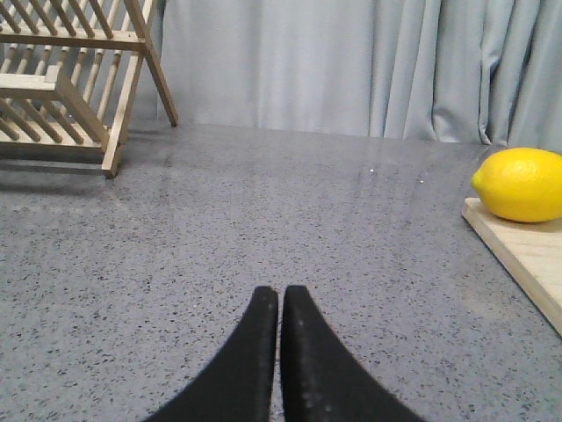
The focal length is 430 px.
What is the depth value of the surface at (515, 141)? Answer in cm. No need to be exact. 74 cm
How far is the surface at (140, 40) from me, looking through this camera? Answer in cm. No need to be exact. 54 cm
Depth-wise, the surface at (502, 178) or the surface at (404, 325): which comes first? The surface at (404, 325)
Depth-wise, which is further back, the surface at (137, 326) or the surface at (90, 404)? The surface at (137, 326)
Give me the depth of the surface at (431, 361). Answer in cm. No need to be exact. 24 cm
